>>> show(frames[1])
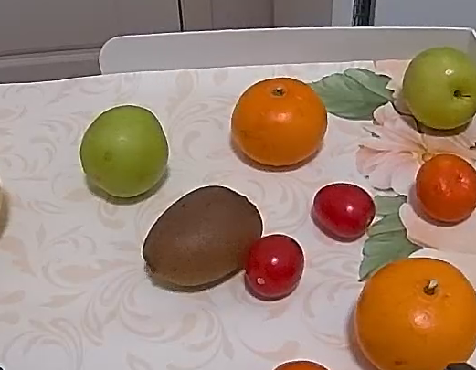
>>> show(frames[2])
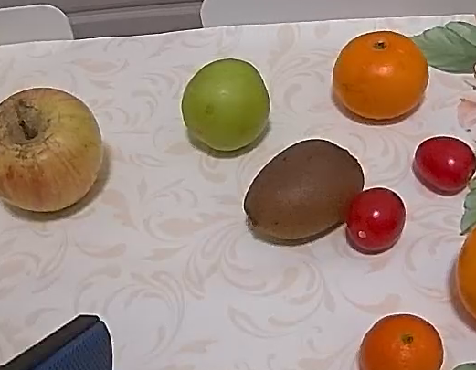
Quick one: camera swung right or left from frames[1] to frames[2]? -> Left
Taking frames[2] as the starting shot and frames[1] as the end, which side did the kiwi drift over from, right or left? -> Right
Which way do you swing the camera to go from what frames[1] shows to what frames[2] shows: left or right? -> Left
